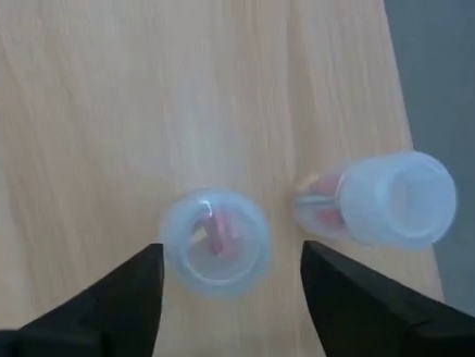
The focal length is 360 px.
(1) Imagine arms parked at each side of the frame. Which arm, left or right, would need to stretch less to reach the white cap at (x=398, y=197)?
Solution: right
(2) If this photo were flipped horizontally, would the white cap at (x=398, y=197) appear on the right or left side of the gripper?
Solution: left
